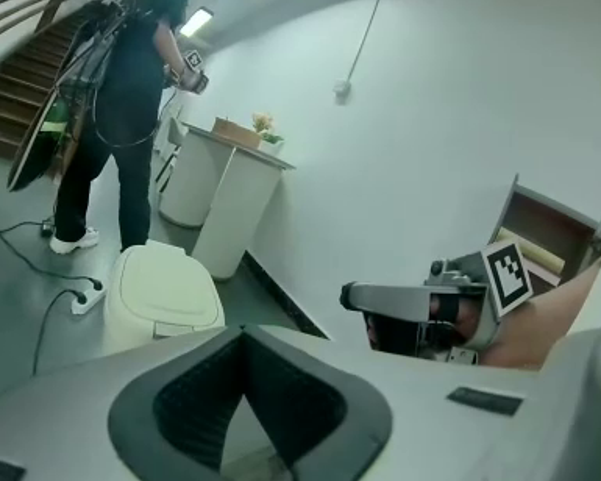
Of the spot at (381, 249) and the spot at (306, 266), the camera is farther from the spot at (306, 266).
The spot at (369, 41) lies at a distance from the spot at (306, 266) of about 152.0 cm.
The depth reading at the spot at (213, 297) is 47.0 cm.
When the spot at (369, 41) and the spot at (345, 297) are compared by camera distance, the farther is the spot at (369, 41).
